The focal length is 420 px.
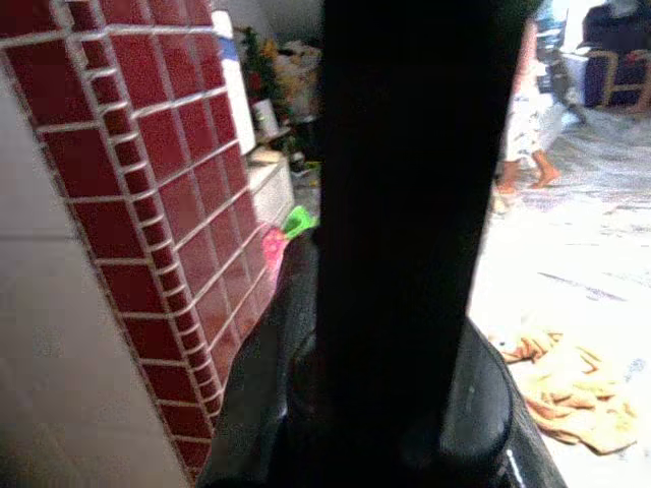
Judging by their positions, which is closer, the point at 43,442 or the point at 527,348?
the point at 43,442

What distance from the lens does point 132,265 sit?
31.8 cm

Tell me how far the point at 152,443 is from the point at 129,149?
335mm

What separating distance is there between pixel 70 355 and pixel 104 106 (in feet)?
0.876

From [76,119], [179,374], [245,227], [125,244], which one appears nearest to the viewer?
[76,119]

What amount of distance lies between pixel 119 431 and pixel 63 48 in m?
0.396

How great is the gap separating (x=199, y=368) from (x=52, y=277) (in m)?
0.145

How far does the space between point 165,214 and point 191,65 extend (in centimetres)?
13.3

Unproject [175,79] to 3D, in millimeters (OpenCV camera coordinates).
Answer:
(-118, -129, 325)

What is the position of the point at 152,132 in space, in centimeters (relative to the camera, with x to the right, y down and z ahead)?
(-12.5, -7.9, 29.6)

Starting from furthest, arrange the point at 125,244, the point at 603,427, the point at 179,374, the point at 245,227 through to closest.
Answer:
the point at 603,427 → the point at 245,227 → the point at 179,374 → the point at 125,244

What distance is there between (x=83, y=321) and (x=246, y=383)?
0.365 m

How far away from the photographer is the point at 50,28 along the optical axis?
0.760 feet

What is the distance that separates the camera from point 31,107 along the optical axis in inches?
10.29

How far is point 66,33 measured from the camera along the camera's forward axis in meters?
0.233

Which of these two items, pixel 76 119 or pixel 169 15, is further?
pixel 169 15

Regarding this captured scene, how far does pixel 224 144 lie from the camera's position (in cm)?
40.9

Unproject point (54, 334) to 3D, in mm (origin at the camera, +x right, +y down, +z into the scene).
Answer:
(-258, 87, 393)

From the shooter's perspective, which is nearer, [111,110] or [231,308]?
[111,110]

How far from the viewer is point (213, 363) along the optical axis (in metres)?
0.383

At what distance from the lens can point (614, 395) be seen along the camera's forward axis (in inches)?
38.34

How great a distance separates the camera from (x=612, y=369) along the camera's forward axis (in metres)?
1.036

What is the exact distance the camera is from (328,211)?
5.7 cm
